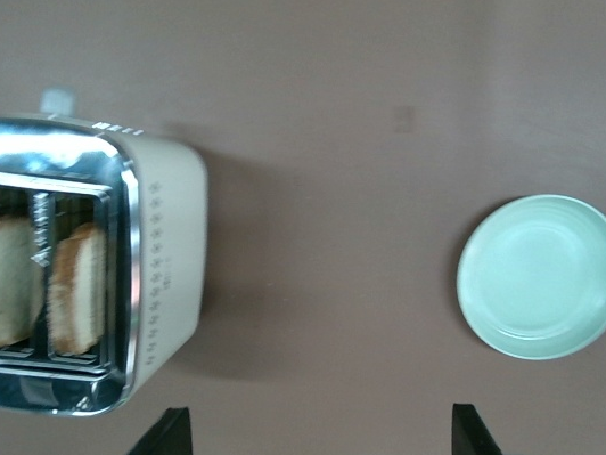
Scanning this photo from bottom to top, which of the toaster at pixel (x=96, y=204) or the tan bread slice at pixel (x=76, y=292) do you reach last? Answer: The toaster
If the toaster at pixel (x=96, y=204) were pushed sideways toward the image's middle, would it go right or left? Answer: Right
